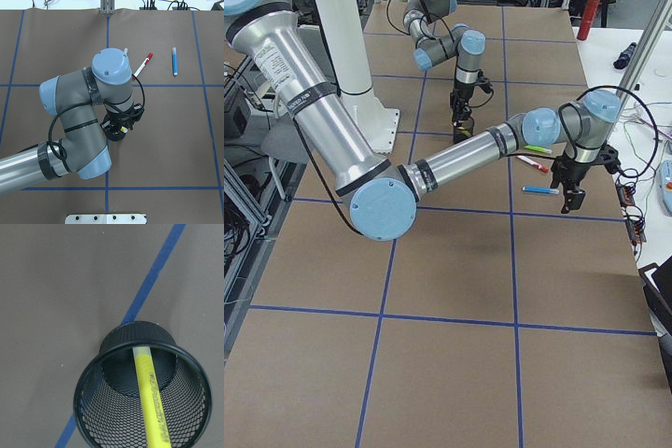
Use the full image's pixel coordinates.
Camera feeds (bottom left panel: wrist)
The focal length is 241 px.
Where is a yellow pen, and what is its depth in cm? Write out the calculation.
Location: (152, 413)
Endpoints: (141, 405), (161, 401)
Span in pixels = sqrt((161 - 141)^2 + (405 - 401)^2) = 20 px
True span ≈ 1.4 cm
Distance = focal length * true span / span in pixels = 241 * 1.4 / 20 = 16.9 cm
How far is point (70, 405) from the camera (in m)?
0.255
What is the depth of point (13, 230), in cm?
21.7
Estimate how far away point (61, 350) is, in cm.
24.2
